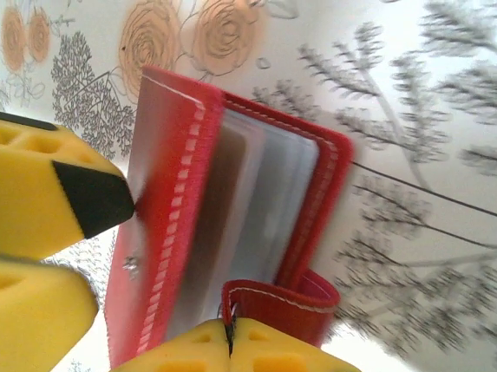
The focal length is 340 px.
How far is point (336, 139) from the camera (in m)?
0.091
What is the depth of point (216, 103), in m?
0.067
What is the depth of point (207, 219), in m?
0.102
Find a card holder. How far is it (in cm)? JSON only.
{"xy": [186, 117], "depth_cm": 7.4}
